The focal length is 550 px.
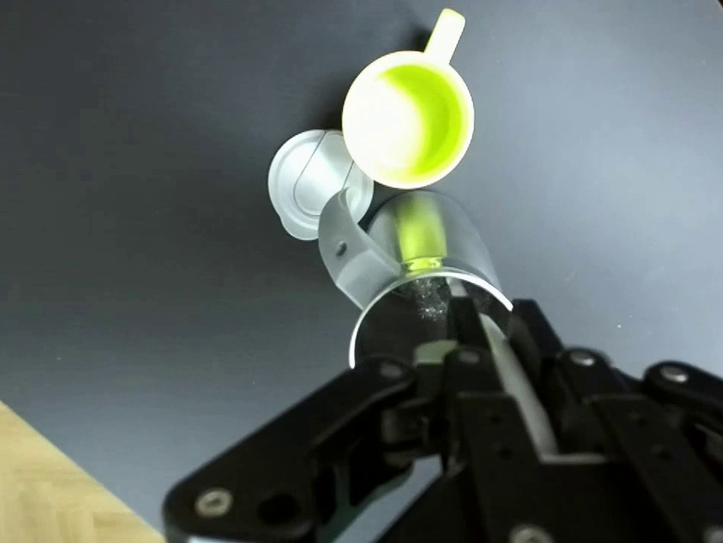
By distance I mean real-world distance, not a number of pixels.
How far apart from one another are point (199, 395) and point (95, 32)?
1.047 ft

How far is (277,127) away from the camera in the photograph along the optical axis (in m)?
0.455

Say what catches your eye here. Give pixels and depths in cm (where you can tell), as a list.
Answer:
- lid [315, 180]: 45.6 cm
- bottle [465, 234]
- yellow-green mug [408, 120]: 43.4 cm

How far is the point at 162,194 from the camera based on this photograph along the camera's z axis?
47.7 cm

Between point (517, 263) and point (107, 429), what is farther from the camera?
point (107, 429)

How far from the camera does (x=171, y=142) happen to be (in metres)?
0.465

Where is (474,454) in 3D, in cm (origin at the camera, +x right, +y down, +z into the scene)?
(1.8, 2.9, 8.7)

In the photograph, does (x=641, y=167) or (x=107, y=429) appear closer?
(x=641, y=167)

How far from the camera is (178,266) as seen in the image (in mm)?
495

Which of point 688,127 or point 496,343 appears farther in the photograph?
point 688,127

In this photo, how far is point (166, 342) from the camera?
1.697ft

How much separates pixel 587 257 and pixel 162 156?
370mm

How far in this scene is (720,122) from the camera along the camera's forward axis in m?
0.431

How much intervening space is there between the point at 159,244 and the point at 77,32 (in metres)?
0.175

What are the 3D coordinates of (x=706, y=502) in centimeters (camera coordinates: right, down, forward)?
(4.7, 3.2, 7.3)

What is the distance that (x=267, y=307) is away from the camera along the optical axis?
1.645 feet

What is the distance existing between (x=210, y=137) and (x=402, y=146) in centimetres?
15.8

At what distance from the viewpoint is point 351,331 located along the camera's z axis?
0.502 metres
